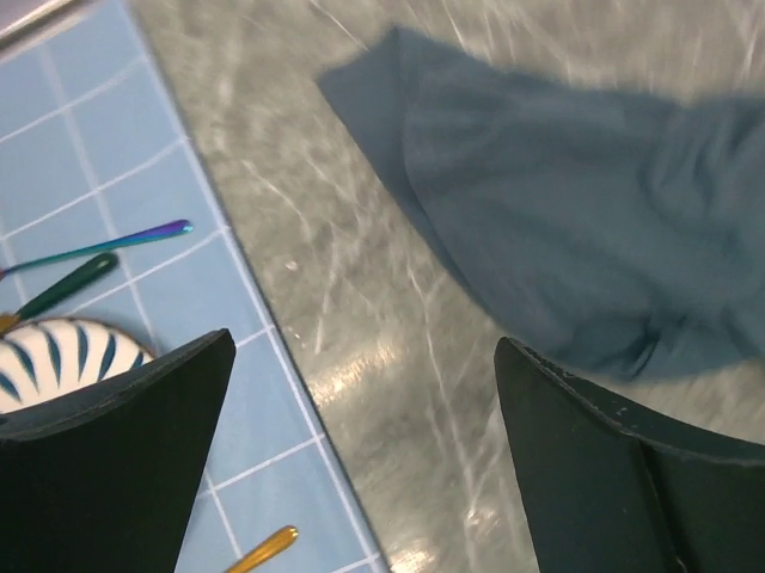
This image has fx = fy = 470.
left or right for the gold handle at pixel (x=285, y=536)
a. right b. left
b.
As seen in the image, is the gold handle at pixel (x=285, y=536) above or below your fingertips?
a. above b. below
b.
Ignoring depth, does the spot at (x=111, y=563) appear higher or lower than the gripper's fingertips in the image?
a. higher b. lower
b.
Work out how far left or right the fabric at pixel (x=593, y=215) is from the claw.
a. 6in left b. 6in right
b.
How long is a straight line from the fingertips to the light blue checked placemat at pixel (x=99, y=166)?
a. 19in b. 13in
b.
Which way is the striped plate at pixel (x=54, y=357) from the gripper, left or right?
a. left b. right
a.
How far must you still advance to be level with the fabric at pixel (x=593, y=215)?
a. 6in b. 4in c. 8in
a.
